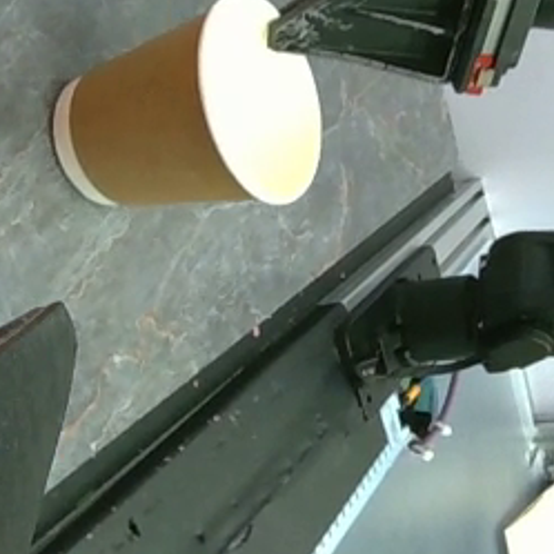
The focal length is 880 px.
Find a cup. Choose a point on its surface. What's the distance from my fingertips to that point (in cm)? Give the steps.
Where the fingertips would meet: pixel (316, 313), depth ≈ 14.9 cm
Cup: pixel (203, 116), depth ≈ 32.5 cm
Forward = object depth - fingertip depth = 32.5 - 14.9 = 17.6 cm
Right of the fingertips ≈ -4.4 cm
Down from the fingertips ≈ -5.1 cm
Total distance = √(forward² + right² + down²) = √(17.6² + (-4.4)² + (-5.1)²) = 18.8 cm
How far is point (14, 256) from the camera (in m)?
0.353
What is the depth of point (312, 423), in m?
0.541
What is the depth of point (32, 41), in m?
0.381
